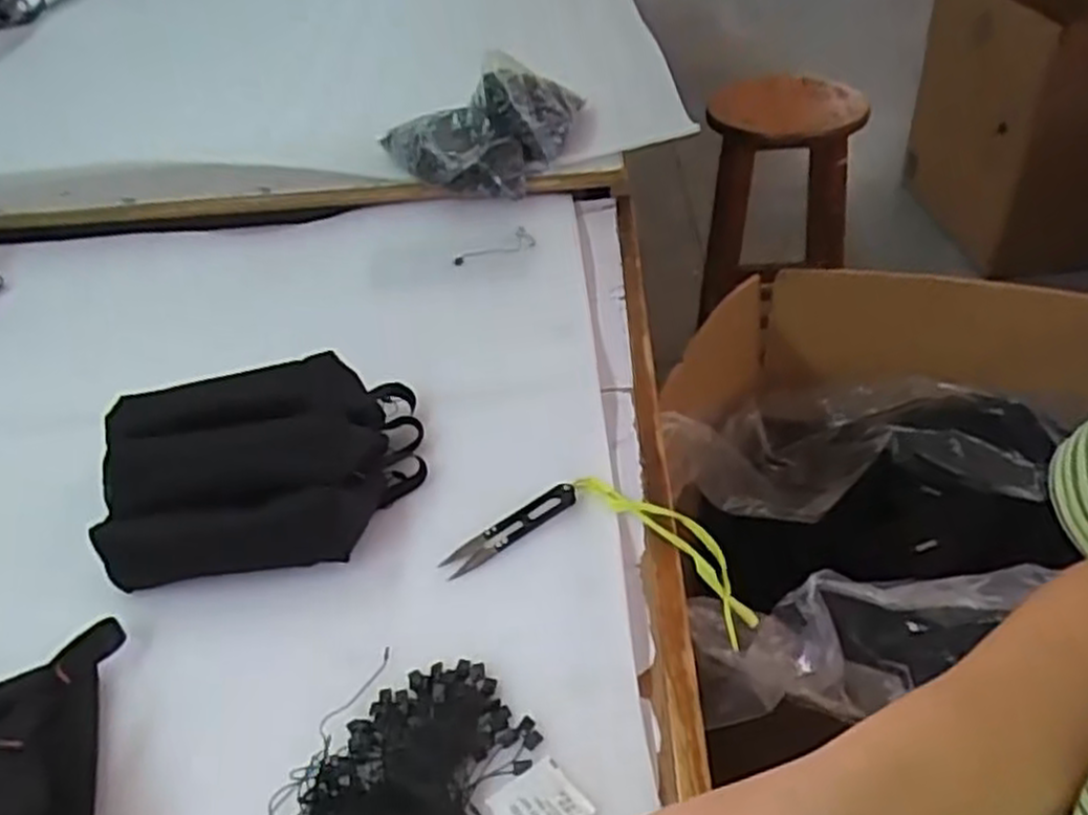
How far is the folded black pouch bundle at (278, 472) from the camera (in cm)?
57.6
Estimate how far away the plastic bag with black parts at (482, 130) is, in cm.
90.8
